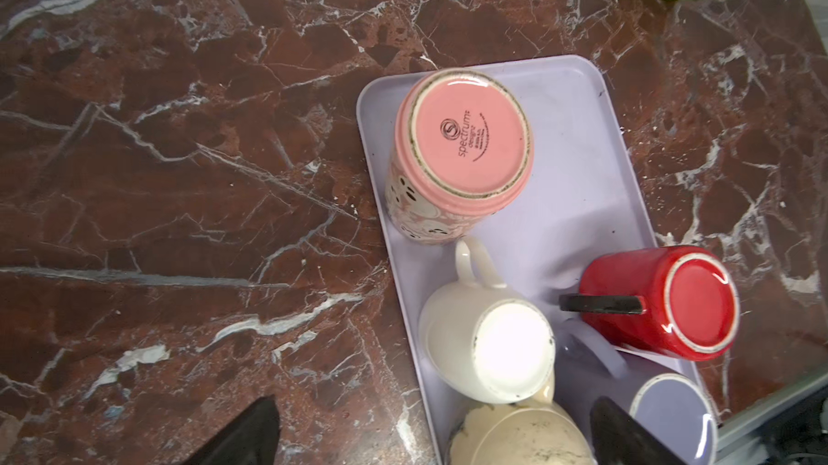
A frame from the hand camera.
(1) Which direction, right or left, do you sweep the red mug at pixel (657, 298) to get it farther from the gripper, as the camera sees it?
Solution: right
(2) To avoid crossing, the arm entering from the image's left edge should take which object, the handle at pixel (492, 281) or the red mug at pixel (657, 298)?
Solution: the handle
